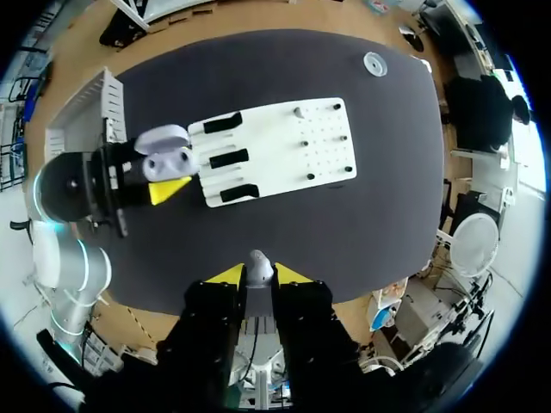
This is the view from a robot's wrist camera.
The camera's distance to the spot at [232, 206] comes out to 34.0 centimetres.
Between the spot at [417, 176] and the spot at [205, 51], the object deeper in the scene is the spot at [417, 176].
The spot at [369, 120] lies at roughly 30.7 centimetres from the camera.
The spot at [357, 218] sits 36.0 centimetres from the camera.
